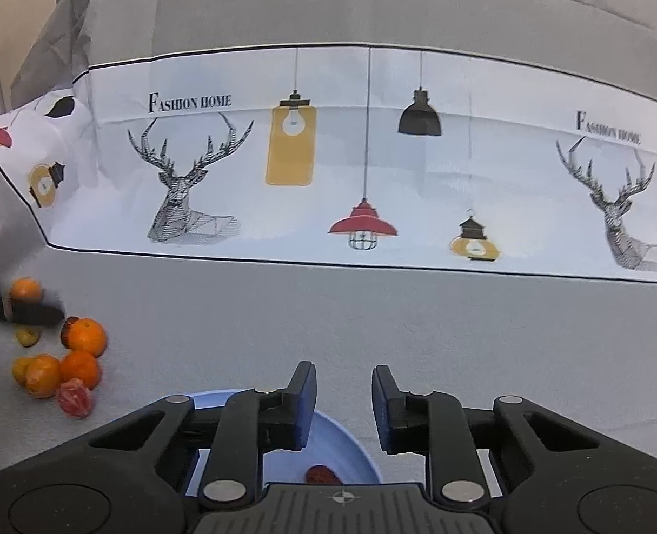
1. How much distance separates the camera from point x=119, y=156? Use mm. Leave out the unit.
542
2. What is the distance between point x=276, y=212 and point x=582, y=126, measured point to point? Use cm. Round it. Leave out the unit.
45
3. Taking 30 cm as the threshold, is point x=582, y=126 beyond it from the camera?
Yes.
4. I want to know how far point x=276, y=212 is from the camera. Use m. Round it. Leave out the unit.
0.51
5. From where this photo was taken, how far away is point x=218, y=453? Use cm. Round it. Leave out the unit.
7
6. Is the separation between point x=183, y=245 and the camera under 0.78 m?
Yes.
